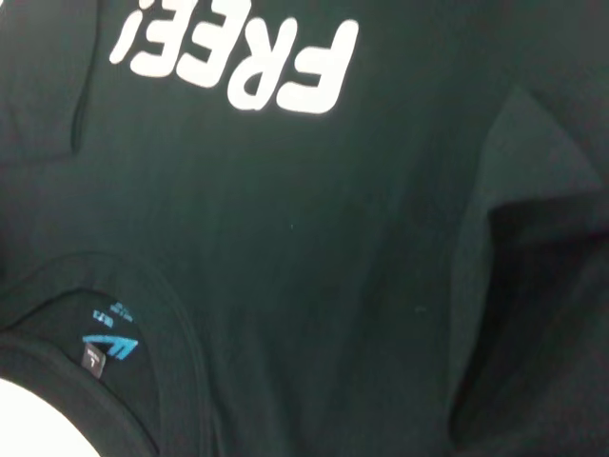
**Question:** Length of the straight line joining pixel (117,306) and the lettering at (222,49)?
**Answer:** My estimate is 5.9 in.

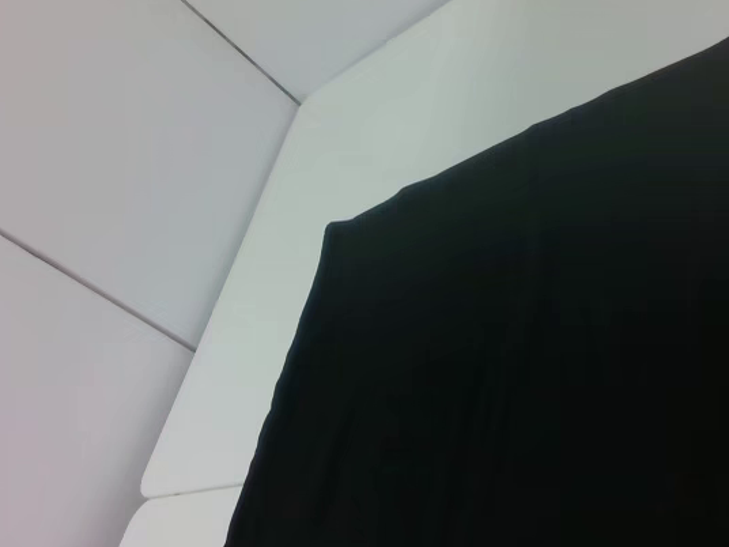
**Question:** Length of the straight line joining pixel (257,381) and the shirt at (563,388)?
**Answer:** My estimate is 14.6 in.

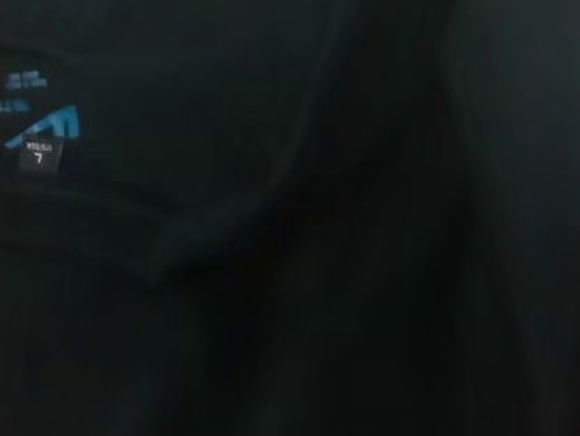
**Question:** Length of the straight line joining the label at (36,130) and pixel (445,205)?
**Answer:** My estimate is 6.1 in.

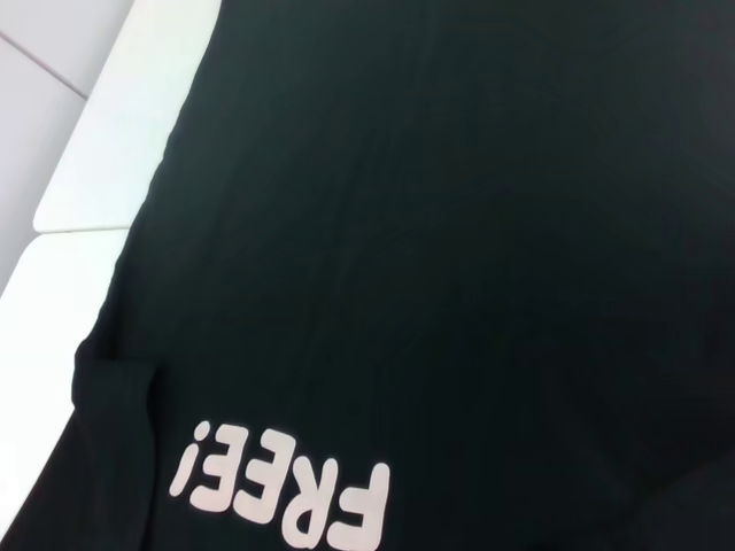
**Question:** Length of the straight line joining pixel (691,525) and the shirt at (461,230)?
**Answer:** My estimate is 8.1 in.

